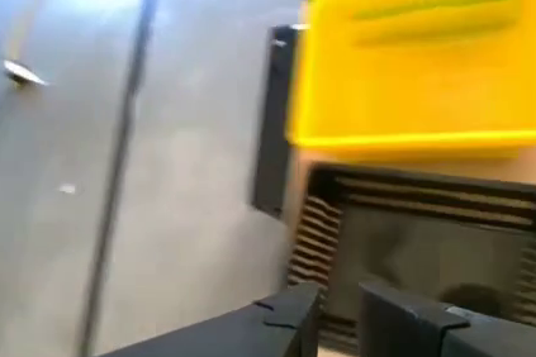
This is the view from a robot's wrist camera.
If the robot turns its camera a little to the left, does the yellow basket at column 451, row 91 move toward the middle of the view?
no
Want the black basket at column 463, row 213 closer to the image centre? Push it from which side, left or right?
right
